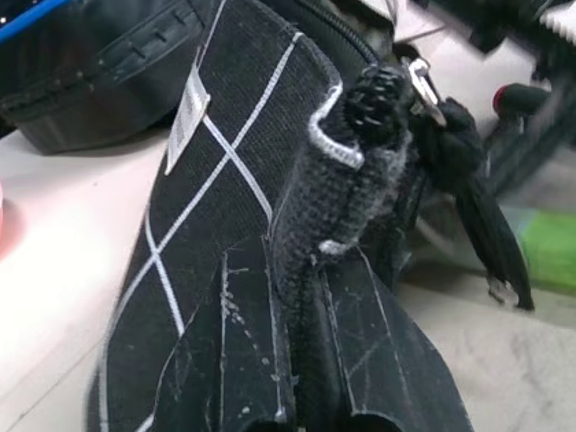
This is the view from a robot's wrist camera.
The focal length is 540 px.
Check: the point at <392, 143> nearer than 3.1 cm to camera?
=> No
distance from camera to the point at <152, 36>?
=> 37.7 cm
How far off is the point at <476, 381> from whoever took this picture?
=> 16.4 cm
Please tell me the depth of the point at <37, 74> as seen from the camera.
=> 39.4 cm
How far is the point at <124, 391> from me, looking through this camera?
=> 13.6 cm
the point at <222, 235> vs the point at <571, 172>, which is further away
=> The point at <571, 172>
